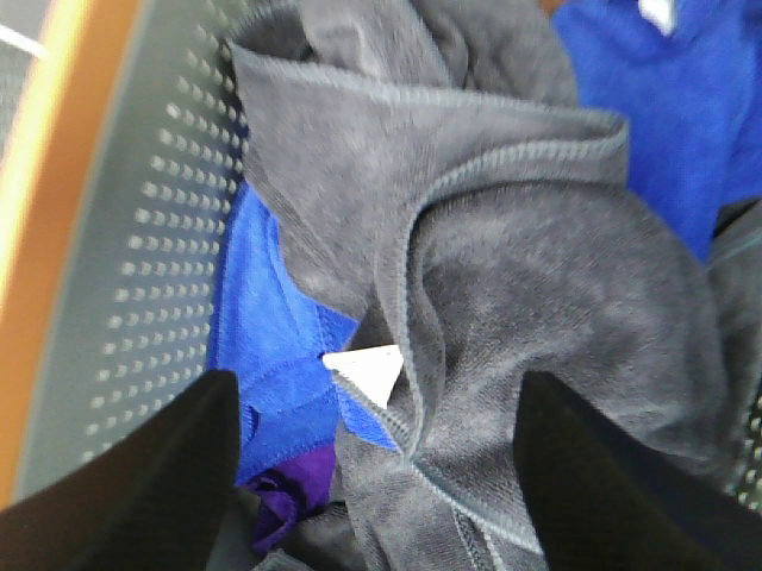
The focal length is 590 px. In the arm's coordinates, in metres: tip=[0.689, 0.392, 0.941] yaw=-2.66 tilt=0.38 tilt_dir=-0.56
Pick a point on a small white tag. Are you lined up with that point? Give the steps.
Small white tag: at (370, 372)
Spot straight below the gripper: (408, 366)
Offset right in the picture: about -0.016 m
Offset up in the picture: about -0.010 m
Picture right, in the arm's axes = (cos(yaw), sin(yaw)) = (cos(-2.66), sin(-2.66)) = (-0.886, -0.463)
Picture up, in the arm's axes = (-sin(yaw), cos(yaw)) = (0.463, -0.886)
Move = offset right * picture right + offset up * picture up = -0.016 * (-0.886, -0.463) + (-0.010) * (0.463, -0.886) = (0.010, 0.016) m
Target = tip + move = (0.689, 0.392) + (0.010, 0.016) = (0.699, 0.408) m
Distance to move = sqrt(0.010^2 + 0.016^2) = 0.019 m
Lined up (within 0.02 m)? 0.019 < 0.02, so yes
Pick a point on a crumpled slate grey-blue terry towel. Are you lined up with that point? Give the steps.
Crumpled slate grey-blue terry towel: at (536, 299)
Spot straight below the gripper: (408, 366)
Offset right in the picture: about 0.039 m
Offset up in the picture: about 0.016 m
Picture right, in the arm's axes = (cos(yaw), sin(yaw)) = (cos(-2.66), sin(-2.66)) = (-0.886, -0.463)
Picture up, in the arm's axes = (-sin(yaw), cos(yaw)) = (0.463, -0.886)
Move = offset right * picture right + offset up * picture up = 0.039 * (-0.886, -0.463) + 0.016 * (0.463, -0.886) = (-0.027, -0.032) m
Target = tip + move = (0.689, 0.392) + (-0.027, -0.032) = (0.662, 0.360) m
Distance to move = sqrt((-0.027)^2 + (-0.032)^2) = 0.042 m
Lined up (within 0.02 m)? 0.042 >= 0.02, so no
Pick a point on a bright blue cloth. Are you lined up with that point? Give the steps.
Bright blue cloth: at (268, 345)
Spot straight below the gripper: (408, 366)
Offset right in the picture: about -0.087 m
Offset up in the picture: about -0.020 m (measured in the arm's xy plane; from this camera angle, the point appears above the landing spot)
Picture right, in the arm's axes = (cos(yaw), sin(yaw)) = (cos(-2.66), sin(-2.66)) = (-0.886, -0.463)
Picture up, in the arm's axes = (-sin(yaw), cos(yaw)) = (0.463, -0.886)
Move = offset right * picture right + offset up * picture up = -0.087 * (-0.886, -0.463) + (-0.020) * (0.463, -0.886) = (0.068, 0.058) m
Target = tip + move = (0.689, 0.392) + (0.068, 0.058) = (0.757, 0.450) m
Distance to move = sqrt(0.068^2 + 0.058^2) = 0.089 m
Lined up (within 0.02 m)? 0.089 >= 0.02, so no
